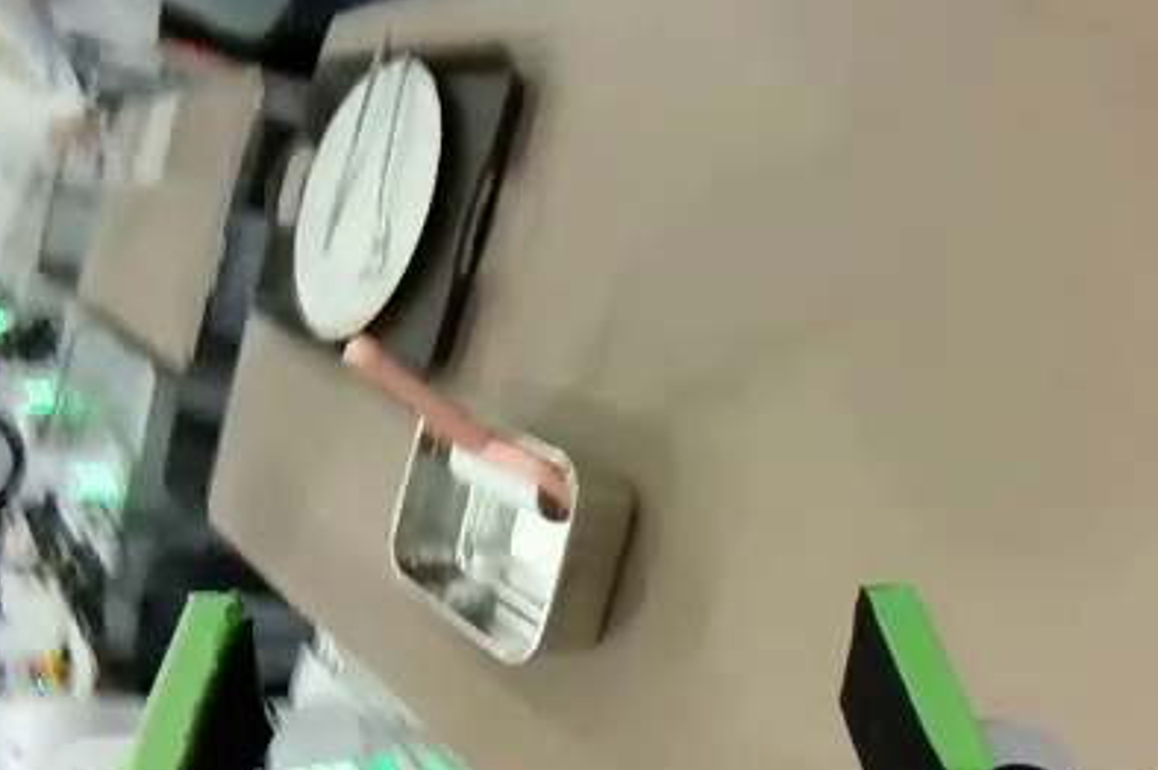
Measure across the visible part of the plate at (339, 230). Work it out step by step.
Real span ≈ 26.8 cm
Edges: (323, 339), (411, 56)
Span in the image = √((411 − 323)² + (339 − 56)²) = 296 px
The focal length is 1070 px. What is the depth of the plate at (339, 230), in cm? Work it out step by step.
Depth = focal length × real span ÷ span in the image = 1070 × 26.8 ÷ 296 = 96.9 cm
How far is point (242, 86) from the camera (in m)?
1.908
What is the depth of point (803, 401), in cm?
54.5
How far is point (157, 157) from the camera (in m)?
2.222
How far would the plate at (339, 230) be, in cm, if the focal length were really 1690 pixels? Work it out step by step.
Depth = focal length × real span ÷ span in the image = 1690 × 26.8 ÷ 296 = 153.0 cm
